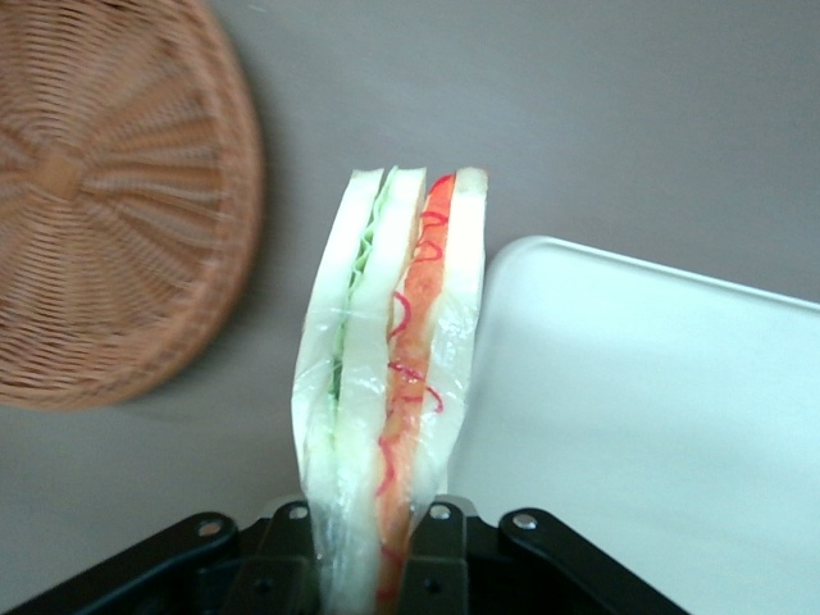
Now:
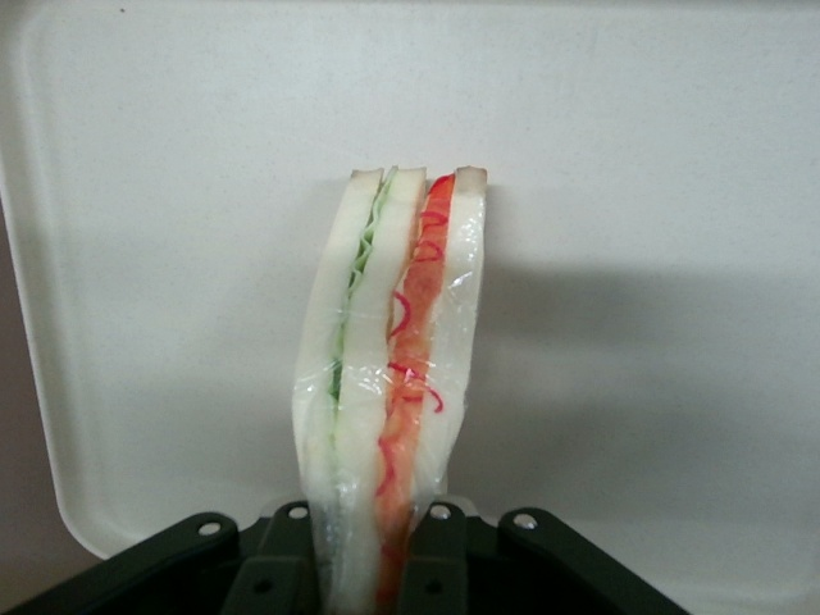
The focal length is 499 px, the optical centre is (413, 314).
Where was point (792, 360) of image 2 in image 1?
out of view
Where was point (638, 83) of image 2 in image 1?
out of view
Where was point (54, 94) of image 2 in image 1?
[519, 297]
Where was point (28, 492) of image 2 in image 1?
hidden
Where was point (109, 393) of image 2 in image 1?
[475, 475]
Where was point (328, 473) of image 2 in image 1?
moved
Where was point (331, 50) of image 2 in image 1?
[697, 313]
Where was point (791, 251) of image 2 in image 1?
out of view
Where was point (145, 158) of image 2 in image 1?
[561, 344]
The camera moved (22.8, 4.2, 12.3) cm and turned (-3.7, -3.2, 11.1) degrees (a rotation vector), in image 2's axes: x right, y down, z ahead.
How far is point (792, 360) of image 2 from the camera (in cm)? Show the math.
Same point in image 1: out of view, so can't triangulate
Depth by eye: about 20.3 cm
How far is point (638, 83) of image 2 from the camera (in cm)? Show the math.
Same point in image 1: out of view, so can't triangulate
Depth by eye: about 18.1 cm
